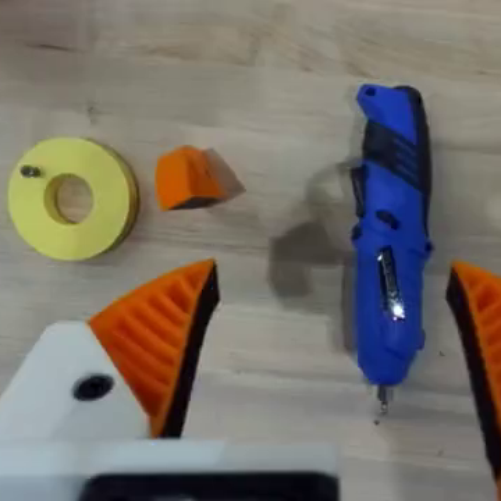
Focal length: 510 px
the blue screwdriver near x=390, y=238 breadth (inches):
2.1
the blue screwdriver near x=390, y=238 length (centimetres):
20.2
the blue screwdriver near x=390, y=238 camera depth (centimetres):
33.9
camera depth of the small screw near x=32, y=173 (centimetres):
36.4
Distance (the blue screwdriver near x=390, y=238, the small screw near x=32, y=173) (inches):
10.2
